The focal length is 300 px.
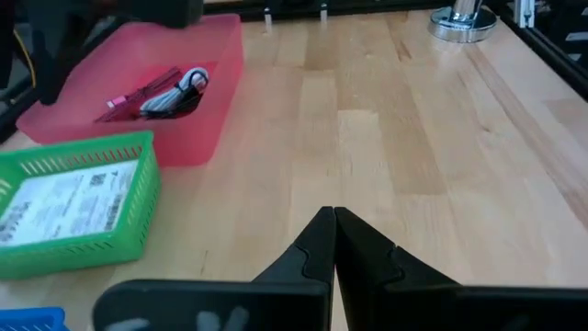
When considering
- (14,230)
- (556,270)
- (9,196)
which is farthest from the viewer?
(9,196)

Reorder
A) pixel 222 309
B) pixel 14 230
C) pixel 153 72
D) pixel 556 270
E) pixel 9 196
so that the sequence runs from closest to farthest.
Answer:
1. pixel 222 309
2. pixel 556 270
3. pixel 14 230
4. pixel 9 196
5. pixel 153 72

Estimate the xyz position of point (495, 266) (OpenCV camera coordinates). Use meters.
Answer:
(0.149, 0.073, 0.220)

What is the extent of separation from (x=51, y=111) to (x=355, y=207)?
1.093 ft

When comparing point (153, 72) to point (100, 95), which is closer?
point (100, 95)

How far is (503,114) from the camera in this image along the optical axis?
340 millimetres

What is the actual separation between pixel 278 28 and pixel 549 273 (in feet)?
1.75

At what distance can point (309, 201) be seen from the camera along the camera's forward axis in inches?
10.84

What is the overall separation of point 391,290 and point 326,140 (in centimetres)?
28.7

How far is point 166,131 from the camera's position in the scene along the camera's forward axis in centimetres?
27.8

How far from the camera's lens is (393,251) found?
7.0cm

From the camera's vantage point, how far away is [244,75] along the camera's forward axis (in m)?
0.45

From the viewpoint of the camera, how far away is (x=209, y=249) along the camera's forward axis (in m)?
0.25

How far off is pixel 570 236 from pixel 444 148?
12.4 centimetres

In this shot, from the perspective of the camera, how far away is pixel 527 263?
220mm

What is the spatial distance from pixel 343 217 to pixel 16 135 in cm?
48.9

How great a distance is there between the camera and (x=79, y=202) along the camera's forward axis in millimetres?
255

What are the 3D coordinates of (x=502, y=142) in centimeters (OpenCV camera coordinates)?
(21.6, -2.8, 31.0)

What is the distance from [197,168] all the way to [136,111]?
13.8 centimetres

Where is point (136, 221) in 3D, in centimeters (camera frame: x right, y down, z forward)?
(-12.5, 4.1, 23.1)

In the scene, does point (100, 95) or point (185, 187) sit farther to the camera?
point (100, 95)

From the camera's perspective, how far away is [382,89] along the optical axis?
394 millimetres

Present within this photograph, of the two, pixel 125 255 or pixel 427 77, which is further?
pixel 427 77
